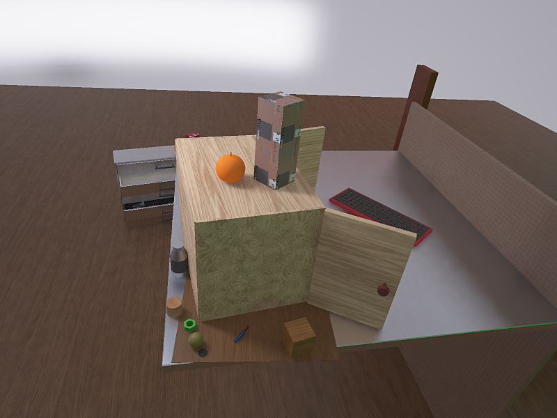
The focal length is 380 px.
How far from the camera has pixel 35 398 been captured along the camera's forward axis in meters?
1.573

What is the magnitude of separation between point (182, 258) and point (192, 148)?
11.65 inches

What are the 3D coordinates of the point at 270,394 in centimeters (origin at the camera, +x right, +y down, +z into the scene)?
(-3.6, 82.6, 167.7)

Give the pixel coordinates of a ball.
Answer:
(195, 340)

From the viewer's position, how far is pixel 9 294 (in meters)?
2.003

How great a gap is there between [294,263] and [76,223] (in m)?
2.147

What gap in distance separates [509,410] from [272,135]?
69.27 inches

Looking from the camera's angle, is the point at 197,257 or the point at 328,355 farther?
the point at 328,355

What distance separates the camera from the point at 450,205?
148.7cm

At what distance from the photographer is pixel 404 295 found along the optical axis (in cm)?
105.9

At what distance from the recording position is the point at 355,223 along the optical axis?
2.683ft

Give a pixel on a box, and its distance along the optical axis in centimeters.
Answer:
(278, 138), 81.2 centimeters

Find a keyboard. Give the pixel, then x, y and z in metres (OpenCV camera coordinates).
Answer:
(379, 213), at (0.364, 0.016, 1.363)

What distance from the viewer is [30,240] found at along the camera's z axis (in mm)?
2360

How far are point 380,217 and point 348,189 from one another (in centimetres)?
20.3

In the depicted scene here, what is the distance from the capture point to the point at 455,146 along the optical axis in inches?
57.78

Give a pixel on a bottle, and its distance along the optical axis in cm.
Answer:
(179, 260), 100.2 cm

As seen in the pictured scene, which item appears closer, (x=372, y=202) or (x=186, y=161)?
(x=186, y=161)

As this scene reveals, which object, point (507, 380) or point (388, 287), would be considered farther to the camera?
point (507, 380)

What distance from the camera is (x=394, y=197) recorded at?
1.501 metres

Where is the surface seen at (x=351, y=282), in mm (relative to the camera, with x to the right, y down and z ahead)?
(176, 176, 905)
